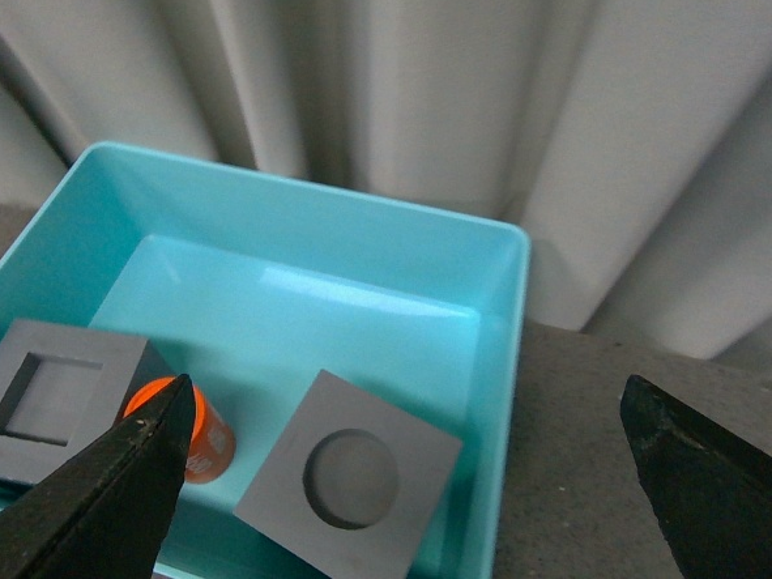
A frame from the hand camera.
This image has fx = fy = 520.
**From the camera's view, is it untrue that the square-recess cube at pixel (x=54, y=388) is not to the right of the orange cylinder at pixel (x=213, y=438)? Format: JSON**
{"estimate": "no"}

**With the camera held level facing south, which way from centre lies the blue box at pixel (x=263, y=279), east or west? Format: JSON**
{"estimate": "east"}

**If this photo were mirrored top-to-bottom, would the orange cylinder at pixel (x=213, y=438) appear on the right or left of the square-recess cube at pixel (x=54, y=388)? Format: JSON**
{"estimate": "right"}

